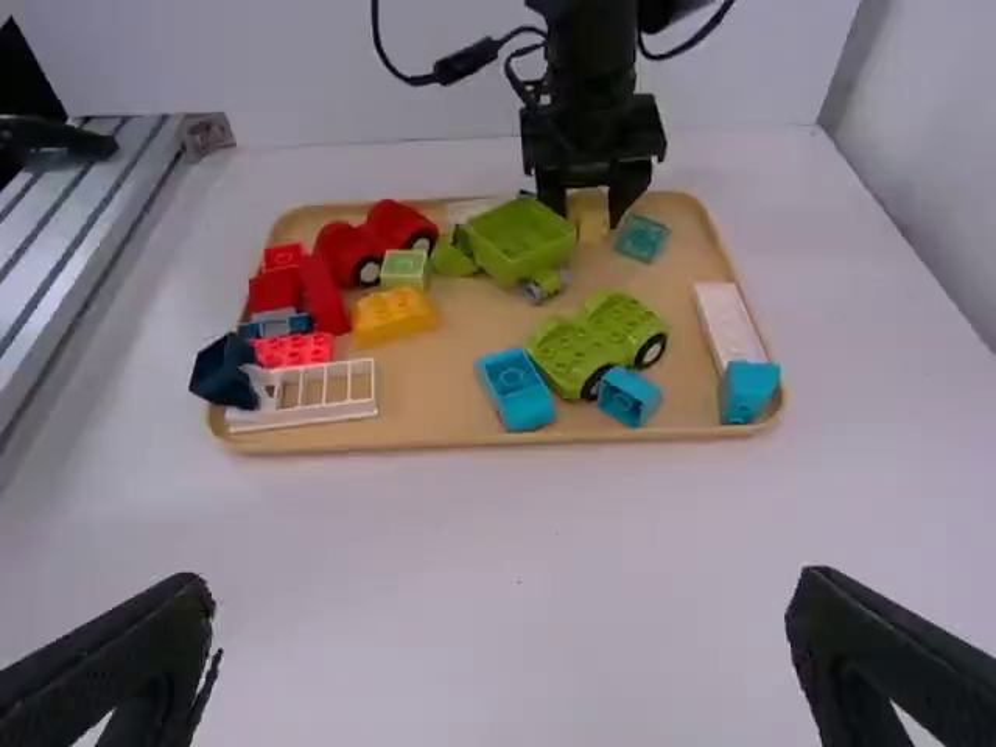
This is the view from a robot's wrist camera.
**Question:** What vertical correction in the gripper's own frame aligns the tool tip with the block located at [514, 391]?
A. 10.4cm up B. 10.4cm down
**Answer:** B

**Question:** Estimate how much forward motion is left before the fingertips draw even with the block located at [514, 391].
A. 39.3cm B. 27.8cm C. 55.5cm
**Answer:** B

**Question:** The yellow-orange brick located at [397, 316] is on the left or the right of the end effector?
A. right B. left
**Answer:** B

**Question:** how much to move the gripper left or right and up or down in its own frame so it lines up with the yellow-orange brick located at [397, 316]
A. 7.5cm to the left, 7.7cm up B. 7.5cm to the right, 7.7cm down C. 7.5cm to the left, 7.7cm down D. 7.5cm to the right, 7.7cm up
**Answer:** C

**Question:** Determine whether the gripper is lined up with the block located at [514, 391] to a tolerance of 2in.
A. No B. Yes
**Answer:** A

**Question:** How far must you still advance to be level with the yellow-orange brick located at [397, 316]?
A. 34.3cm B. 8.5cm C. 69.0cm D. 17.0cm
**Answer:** A

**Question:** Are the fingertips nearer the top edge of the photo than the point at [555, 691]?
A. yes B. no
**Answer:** A

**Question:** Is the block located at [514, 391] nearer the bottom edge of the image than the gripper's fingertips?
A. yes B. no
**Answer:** B

